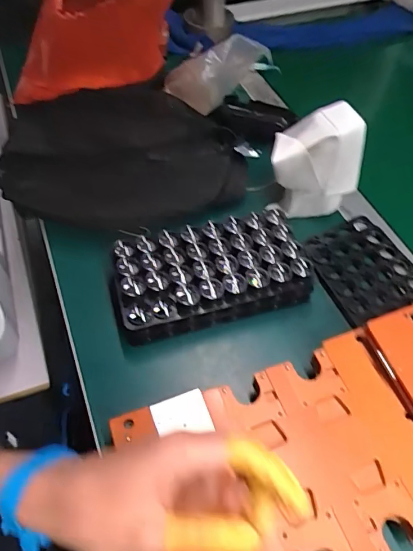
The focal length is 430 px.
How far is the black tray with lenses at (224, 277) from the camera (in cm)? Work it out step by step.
Opposite edges: (111, 302), (306, 253)
Actual size ≈ 20.9 cm
Size in the image = √((306 − 111)² + (302 − 253)²) = 201 px
Depth = focal length × actual size ÷ size in the image = 430 × 20.9 ÷ 201 = 44.7 cm
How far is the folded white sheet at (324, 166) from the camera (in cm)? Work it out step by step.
Opposite edges: (319, 108), (319, 217)
Actual size ≈ 12.5 cm
Size in the image = 217 − 108 = 109 px
Depth = focal length × actual size ÷ size in the image = 430 × 12.5 ÷ 109 = 49.3 cm
